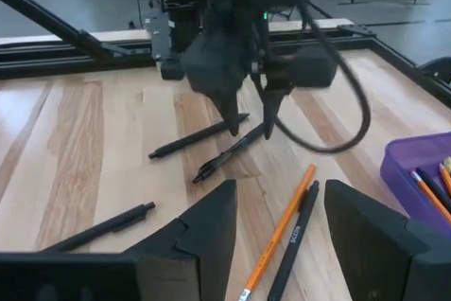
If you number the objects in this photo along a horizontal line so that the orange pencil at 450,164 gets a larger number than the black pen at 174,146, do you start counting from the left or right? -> left
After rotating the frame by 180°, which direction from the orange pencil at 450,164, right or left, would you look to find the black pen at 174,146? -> right
